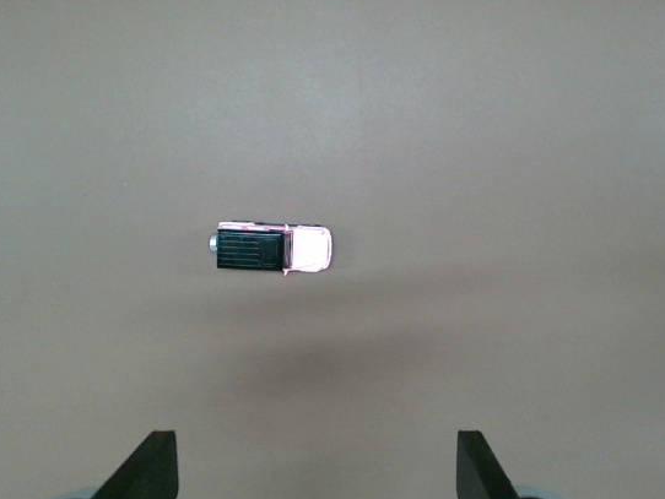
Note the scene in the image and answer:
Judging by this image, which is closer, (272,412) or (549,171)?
(549,171)

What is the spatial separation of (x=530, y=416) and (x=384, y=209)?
0.32m

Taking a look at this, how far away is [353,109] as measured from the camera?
0.53m

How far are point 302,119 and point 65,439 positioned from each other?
18.91 inches

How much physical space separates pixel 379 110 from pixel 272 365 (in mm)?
322

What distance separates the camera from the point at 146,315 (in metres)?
0.56

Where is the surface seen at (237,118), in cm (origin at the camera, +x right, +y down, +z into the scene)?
(-10.5, -14.5, 53.2)

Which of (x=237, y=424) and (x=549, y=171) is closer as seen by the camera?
(x=549, y=171)

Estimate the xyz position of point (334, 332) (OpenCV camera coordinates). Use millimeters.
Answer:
(2, 100, 567)

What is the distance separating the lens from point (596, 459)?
58.7 cm

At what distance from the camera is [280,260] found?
50.9cm

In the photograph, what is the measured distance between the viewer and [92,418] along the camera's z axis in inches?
22.83

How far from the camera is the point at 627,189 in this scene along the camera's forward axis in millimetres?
542

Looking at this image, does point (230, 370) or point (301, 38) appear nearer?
point (301, 38)

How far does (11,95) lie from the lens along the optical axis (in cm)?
52.8

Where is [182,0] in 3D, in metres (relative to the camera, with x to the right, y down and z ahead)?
(-0.160, -0.265, 0.515)

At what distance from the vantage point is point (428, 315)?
22.19 inches

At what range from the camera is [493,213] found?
54.7cm

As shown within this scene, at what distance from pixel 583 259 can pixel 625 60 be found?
22.8 cm

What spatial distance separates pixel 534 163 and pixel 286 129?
285mm
